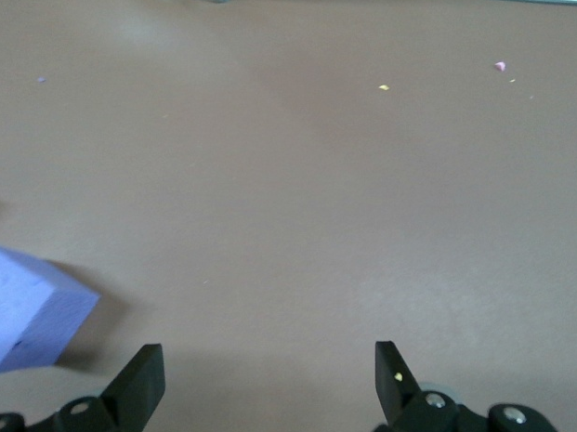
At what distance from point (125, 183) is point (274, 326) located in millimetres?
178

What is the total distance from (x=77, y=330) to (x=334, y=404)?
205 millimetres

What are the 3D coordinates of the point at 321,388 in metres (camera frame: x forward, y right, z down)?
(0.269, 0.024, 0.130)

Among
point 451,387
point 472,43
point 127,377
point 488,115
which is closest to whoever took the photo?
point 127,377

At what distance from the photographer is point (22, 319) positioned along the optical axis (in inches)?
8.82

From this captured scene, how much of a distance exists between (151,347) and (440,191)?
10.58 inches

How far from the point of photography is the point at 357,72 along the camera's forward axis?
1.160 ft

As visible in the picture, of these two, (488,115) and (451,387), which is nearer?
(451,387)

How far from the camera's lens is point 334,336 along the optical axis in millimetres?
280

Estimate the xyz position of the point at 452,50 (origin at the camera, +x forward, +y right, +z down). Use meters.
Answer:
(0.364, 0.168, -0.170)

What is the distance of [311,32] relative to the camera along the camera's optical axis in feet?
1.206

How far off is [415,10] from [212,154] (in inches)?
10.57

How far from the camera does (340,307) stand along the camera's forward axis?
286 mm

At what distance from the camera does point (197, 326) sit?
0.281 meters

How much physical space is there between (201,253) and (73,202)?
4.76 inches

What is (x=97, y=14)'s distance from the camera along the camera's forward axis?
371mm

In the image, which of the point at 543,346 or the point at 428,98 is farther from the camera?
the point at 428,98

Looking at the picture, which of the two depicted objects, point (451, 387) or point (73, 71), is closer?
point (451, 387)

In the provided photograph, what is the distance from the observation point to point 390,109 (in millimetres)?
341

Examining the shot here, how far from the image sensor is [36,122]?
0.333 meters

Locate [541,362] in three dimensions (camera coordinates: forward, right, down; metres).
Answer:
(0.275, 0.198, 0.115)

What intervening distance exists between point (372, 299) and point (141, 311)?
183mm

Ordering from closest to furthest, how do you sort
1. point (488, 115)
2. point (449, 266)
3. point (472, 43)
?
point (449, 266) < point (488, 115) < point (472, 43)
